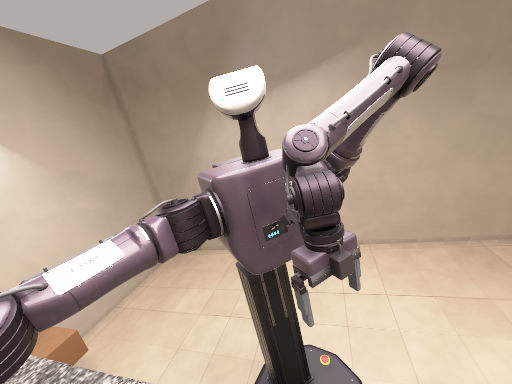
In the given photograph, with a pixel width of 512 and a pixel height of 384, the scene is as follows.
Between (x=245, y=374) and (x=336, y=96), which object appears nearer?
(x=245, y=374)

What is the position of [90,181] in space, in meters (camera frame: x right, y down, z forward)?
(-1.663, -0.105, 2.116)

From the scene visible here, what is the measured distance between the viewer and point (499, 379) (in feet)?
3.339

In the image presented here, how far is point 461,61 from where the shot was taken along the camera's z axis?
157.5 centimetres

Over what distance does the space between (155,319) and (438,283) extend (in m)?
2.352

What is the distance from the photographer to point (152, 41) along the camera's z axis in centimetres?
218.3

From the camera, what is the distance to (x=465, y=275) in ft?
5.274

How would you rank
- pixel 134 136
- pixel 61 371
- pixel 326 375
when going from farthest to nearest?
pixel 134 136 > pixel 326 375 > pixel 61 371

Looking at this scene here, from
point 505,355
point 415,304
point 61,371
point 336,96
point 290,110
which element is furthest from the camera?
point 290,110

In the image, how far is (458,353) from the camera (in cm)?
115.3

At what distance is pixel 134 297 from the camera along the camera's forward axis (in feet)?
7.457

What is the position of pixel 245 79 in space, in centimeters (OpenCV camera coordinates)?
(-2.2, -23.8, 44.6)

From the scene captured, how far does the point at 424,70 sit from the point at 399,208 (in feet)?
6.622

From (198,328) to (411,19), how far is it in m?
2.897

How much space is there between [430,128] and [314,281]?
6.860ft

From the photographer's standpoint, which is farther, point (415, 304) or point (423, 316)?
point (415, 304)

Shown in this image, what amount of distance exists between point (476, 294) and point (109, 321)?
3.011 metres

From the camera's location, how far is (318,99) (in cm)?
192.5

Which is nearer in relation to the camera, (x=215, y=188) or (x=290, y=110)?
(x=215, y=188)

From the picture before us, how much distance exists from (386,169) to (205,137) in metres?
1.869

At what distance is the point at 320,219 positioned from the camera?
13.07 inches

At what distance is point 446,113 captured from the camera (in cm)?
169.8

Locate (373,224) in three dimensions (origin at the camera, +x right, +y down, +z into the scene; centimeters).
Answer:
(120.0, 33.2, 215.1)
